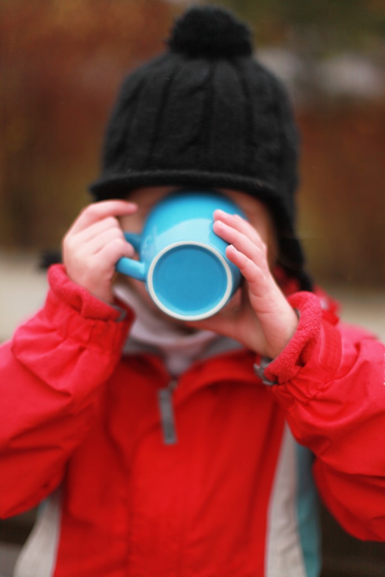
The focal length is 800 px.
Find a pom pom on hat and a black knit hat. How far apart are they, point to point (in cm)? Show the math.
Pom pom on hat: at (210, 34), depth ≈ 83.1 cm
Black knit hat: at (208, 123), depth ≈ 79.6 cm
Offset in the image plane ≈ 10.1 cm
Depth offset = 83.1 - 79.6 = 3.5 cm
Total distance = sqrt(offset in the image plane^2 + depth offset^2) = sqrt(10.1^2 + 3.5^2) = 10.7 cm
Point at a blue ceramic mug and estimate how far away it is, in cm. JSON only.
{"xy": [184, 255], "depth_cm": 67.3}
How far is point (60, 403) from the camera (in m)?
0.729
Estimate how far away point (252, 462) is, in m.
0.808
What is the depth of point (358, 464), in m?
0.710
